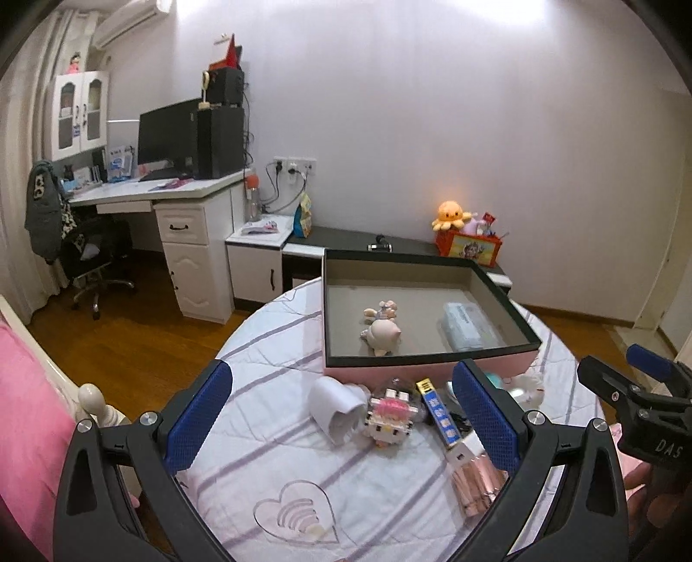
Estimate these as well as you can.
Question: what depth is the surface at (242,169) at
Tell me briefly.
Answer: The surface at (242,169) sits 1.31 m from the camera.

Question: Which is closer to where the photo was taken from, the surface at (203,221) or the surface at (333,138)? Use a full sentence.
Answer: Out of the surface at (203,221) and the surface at (333,138), closest to the camera is the surface at (203,221).

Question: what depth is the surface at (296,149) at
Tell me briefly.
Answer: The depth at the surface at (296,149) is 1.33 m.

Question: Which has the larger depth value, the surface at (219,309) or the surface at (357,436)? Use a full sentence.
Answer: From the camera's viewpoint, the farther of the surface at (219,309) and the surface at (357,436) is the surface at (219,309).

